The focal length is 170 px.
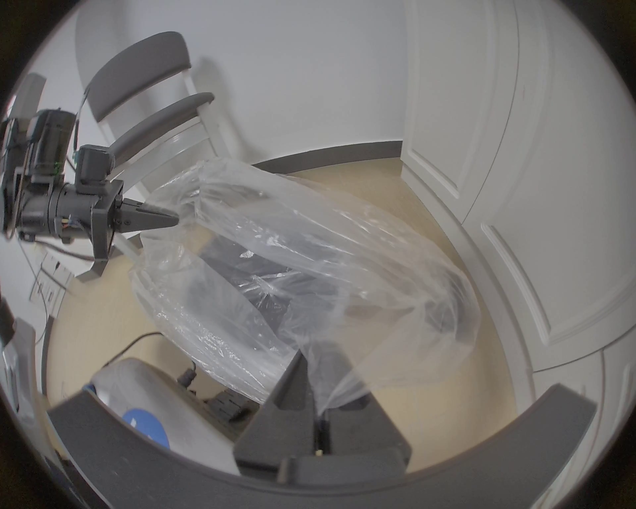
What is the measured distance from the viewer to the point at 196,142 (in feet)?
0.857

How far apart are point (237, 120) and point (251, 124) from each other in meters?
0.063

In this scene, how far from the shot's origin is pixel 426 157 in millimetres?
450

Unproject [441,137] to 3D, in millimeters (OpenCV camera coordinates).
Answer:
(343, -327, 348)

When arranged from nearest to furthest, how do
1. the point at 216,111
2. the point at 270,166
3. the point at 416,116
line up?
the point at 416,116 < the point at 216,111 < the point at 270,166

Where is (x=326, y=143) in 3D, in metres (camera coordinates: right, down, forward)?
(0.038, -0.525, 0.722)

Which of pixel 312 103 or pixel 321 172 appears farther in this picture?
pixel 321 172

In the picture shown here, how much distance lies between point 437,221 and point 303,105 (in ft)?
2.277

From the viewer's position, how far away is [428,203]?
20.79 inches

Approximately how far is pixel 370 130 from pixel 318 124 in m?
0.248

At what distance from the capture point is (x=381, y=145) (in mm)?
739

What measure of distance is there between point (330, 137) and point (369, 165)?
235 millimetres

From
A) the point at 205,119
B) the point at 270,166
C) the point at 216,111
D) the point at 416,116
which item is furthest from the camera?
the point at 270,166

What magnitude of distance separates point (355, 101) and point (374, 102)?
0.084 metres

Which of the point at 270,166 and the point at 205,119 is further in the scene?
the point at 270,166

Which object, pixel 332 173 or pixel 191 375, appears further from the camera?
pixel 332 173

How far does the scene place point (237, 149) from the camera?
2.221 feet

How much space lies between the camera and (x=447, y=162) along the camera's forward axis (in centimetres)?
36.5

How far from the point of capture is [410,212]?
54.7 centimetres

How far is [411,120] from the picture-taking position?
44.3 centimetres

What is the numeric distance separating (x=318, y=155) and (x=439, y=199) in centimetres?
58.0

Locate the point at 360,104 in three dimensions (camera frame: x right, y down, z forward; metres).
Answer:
(0.186, -0.652, 0.579)

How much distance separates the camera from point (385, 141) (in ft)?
2.370
